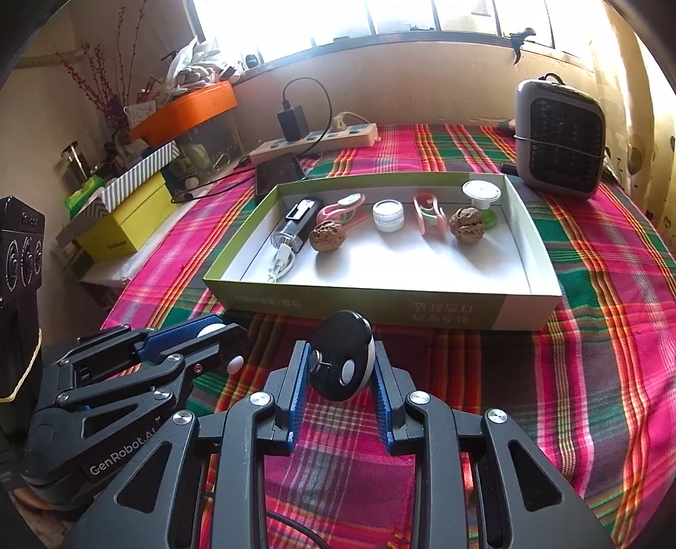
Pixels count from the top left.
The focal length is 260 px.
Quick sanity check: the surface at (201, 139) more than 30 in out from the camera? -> no
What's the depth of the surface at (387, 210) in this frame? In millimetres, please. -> around 215 mm
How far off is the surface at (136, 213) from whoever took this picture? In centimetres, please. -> around 35.6 cm
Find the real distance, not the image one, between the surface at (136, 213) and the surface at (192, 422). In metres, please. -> around 0.465 m
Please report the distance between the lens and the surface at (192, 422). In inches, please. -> around 2.4 in
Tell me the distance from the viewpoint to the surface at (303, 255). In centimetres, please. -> around 22.8 cm
